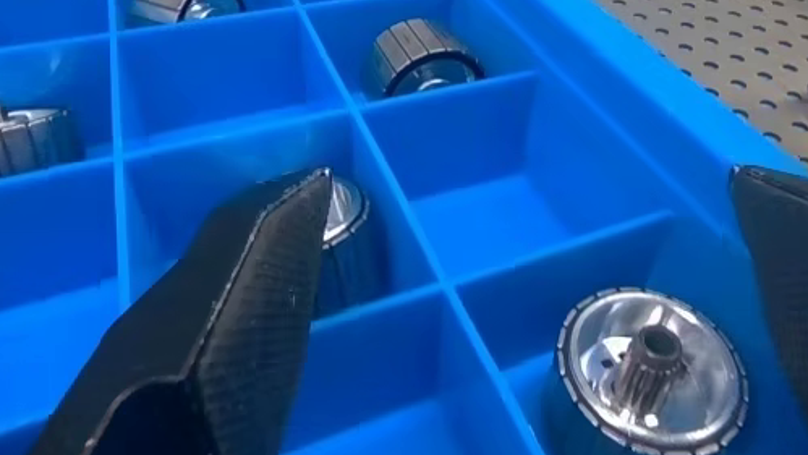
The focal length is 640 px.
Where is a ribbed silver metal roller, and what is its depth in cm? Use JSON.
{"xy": [645, 400], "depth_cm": 10.8}
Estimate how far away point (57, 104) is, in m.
0.17
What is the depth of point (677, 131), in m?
0.12
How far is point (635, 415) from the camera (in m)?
0.11
